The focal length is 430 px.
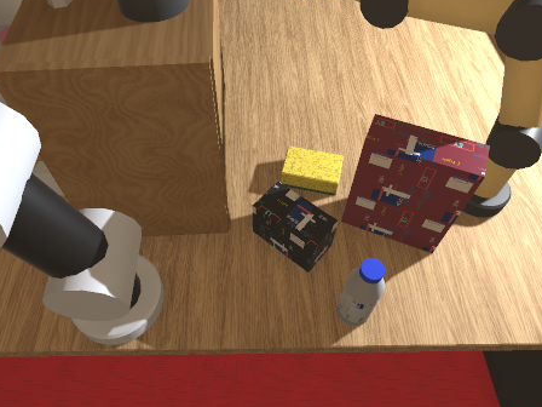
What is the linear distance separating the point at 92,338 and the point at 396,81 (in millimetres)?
798

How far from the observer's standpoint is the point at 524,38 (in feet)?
1.74

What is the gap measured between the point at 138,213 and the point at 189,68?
11.98 inches

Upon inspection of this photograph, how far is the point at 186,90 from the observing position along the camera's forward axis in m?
0.48

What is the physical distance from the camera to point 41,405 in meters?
1.24

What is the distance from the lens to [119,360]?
1.32m

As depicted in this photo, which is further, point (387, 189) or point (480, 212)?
point (480, 212)

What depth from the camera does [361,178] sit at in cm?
66.1

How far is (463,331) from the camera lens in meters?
0.67

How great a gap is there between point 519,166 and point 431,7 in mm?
268

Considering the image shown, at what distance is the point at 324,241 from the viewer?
682 millimetres

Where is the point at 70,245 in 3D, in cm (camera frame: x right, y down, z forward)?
(-22.9, 4.8, 48.5)

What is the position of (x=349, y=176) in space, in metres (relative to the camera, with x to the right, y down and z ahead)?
(0.146, -0.052, 0.828)

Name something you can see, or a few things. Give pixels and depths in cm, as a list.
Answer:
- box (413, 182): 62.4 cm
- bottle (362, 292): 58.1 cm

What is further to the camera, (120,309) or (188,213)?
(188,213)

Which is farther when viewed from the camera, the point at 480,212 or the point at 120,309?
the point at 480,212

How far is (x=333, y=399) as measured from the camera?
1281 millimetres

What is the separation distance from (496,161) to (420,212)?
14.2 cm
